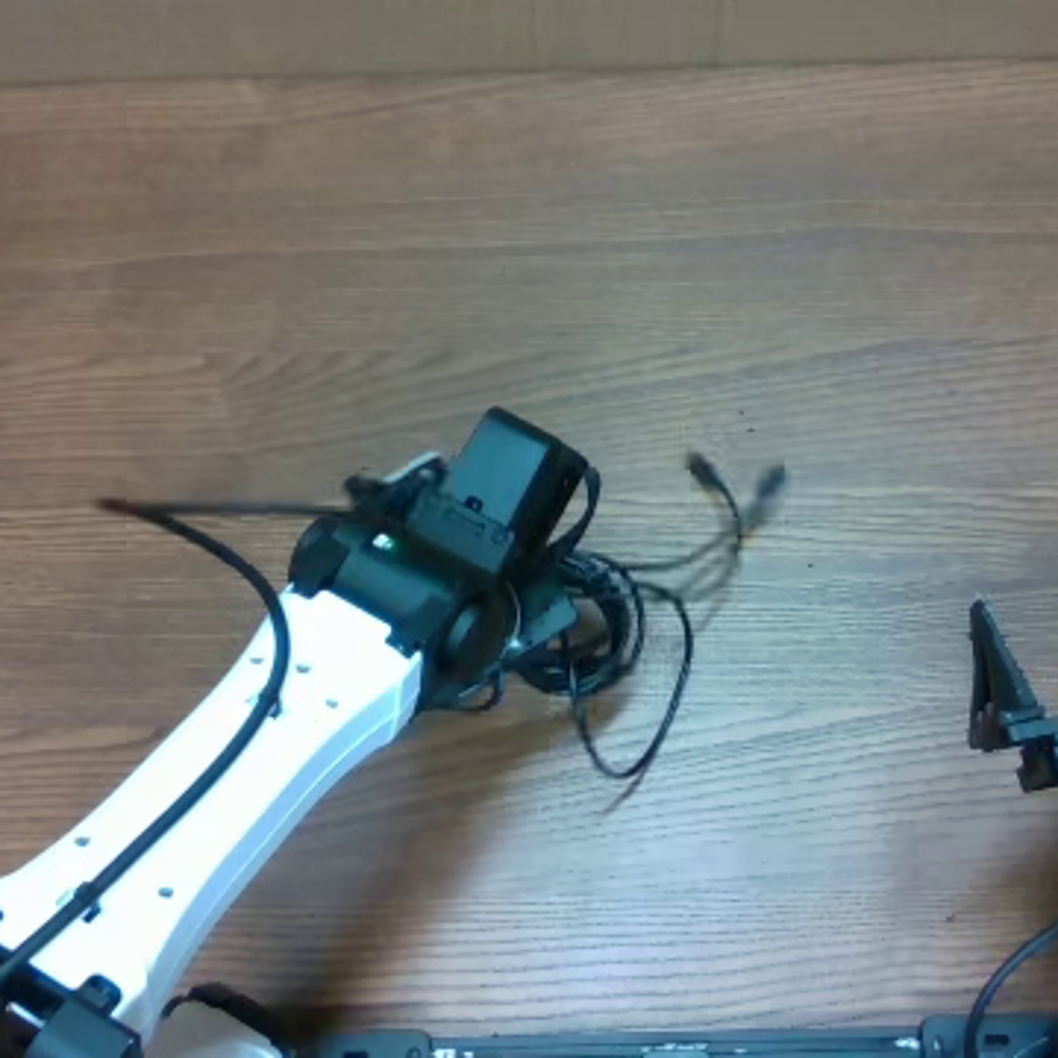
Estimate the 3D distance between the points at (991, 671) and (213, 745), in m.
0.415
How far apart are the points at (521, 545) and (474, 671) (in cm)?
7.0
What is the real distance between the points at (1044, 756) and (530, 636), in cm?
27.3
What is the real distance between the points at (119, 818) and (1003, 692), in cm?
44.5
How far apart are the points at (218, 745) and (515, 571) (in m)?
0.274
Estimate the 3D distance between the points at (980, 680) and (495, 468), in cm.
30.9
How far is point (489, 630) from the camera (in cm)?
57.8
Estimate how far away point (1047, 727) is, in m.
0.683
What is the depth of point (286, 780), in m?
0.479
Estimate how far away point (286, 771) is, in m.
0.479
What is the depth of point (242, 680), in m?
0.499
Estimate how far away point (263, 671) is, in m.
0.504
